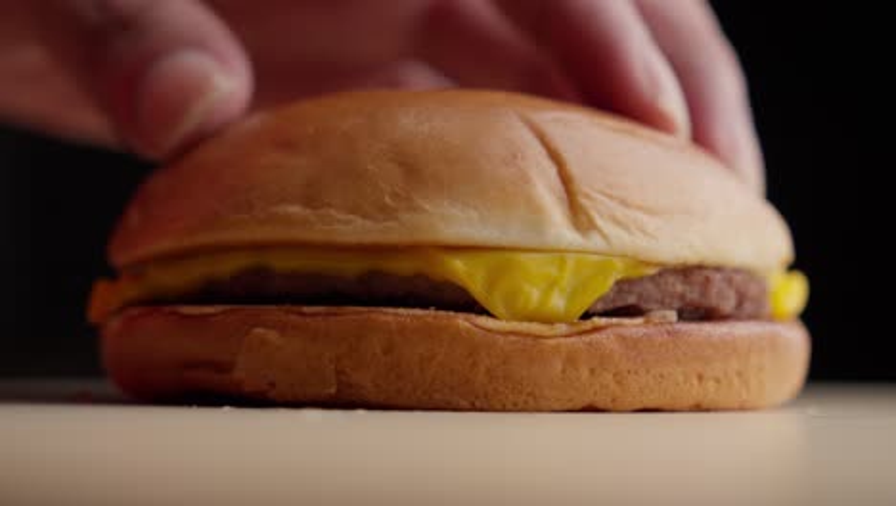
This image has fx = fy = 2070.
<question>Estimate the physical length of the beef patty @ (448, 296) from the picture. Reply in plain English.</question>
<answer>In real life, the beef patty @ (448, 296) is about 0.091m long.</answer>
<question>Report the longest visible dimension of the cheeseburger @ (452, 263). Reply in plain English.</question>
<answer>The span of the cheeseburger @ (452, 263) along its longest direction is 0.101m.</answer>
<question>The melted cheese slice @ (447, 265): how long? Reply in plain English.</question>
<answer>Tip to tip, the melted cheese slice @ (447, 265) measures about 0.099m.</answer>
